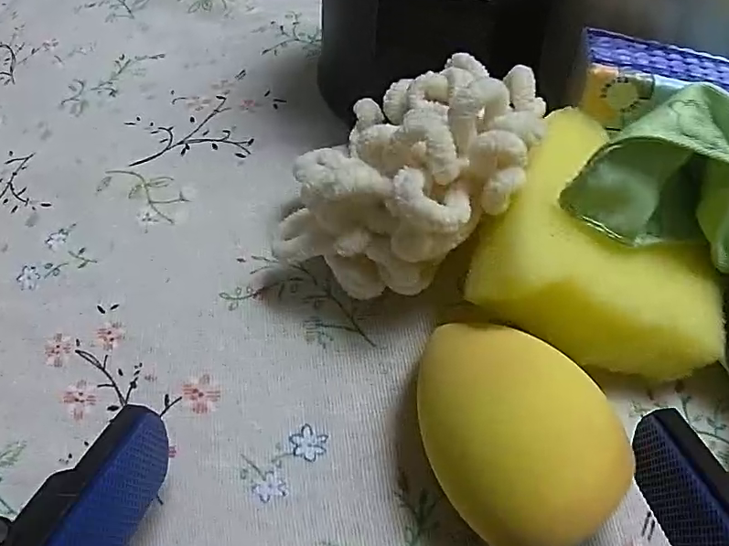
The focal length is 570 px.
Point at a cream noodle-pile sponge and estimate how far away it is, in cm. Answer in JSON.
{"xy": [412, 181], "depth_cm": 11.7}
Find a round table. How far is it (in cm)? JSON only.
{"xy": [37, 181], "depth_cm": 17.8}
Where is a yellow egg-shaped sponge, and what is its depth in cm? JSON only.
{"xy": [521, 442], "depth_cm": 9.8}
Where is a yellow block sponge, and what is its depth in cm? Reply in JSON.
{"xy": [585, 273], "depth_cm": 11.8}
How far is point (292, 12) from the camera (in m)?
0.246
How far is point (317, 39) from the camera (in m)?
0.232
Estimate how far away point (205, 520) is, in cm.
11.7
